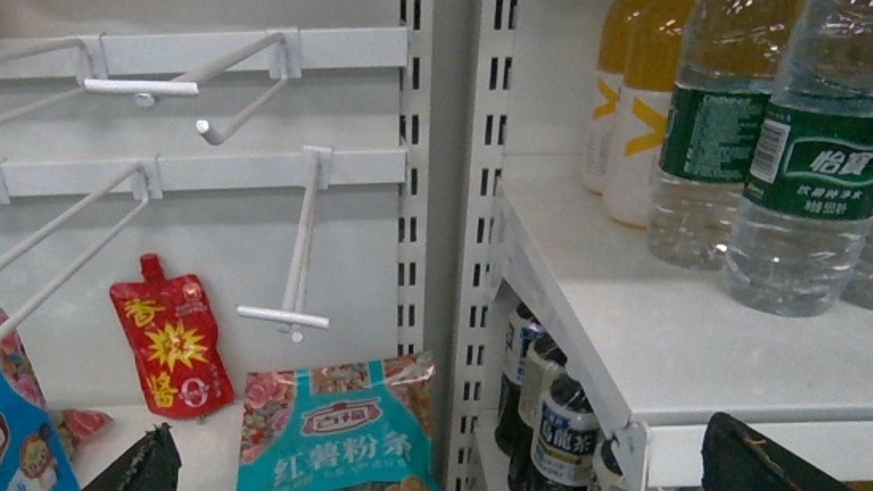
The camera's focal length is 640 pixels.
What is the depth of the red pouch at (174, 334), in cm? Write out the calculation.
True size ≈ 8.5 cm
Edge pixels: (133, 349), (214, 321)
Apparent size = √((214 - 133)² + (349 - 321)²) = 86 px
Distance = focal length × true size / apparent size = 640 × 8.5 / 86 = 63.3 cm
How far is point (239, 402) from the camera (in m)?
0.693
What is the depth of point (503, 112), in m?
0.569
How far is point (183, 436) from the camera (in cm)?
64.6
